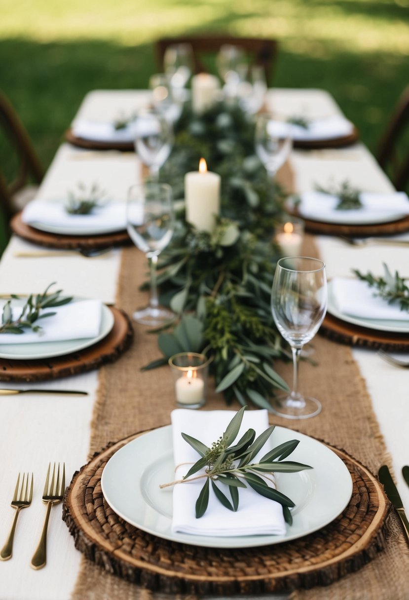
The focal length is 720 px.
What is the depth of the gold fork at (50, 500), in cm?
88.4
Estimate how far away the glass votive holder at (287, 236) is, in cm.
165.8
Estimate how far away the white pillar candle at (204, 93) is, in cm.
272.5
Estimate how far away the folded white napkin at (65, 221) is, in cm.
178.9
